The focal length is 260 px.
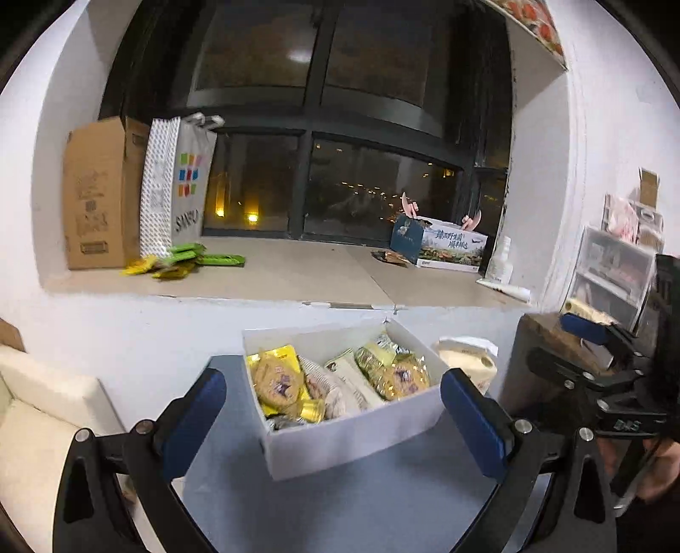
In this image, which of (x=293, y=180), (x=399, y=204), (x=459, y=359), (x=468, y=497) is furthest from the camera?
(x=399, y=204)

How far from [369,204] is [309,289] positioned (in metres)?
0.591

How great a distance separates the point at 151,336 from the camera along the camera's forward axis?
0.450m

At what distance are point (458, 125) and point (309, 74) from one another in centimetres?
69.3

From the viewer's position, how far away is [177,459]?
63 millimetres

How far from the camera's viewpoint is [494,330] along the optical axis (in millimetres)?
644

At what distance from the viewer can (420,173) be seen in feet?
3.224

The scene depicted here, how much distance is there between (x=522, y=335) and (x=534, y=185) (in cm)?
51.3

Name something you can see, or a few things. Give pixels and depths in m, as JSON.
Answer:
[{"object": "grey worktop", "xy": [340, 510], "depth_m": 0.245}, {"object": "tissue pack", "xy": [465, 355], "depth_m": 0.464}]

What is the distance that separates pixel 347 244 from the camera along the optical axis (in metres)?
1.011

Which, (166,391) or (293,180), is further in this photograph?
(293,180)

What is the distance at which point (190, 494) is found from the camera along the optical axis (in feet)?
0.724

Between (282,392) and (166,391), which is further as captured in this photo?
(166,391)

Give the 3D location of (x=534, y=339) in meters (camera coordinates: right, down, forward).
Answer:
(0.683, 0.153, 0.700)

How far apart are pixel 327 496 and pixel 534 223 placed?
936 millimetres

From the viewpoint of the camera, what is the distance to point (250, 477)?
0.271m

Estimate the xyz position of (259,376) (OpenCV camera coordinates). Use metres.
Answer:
(-0.106, 0.114, 0.343)

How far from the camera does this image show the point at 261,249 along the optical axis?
790 mm
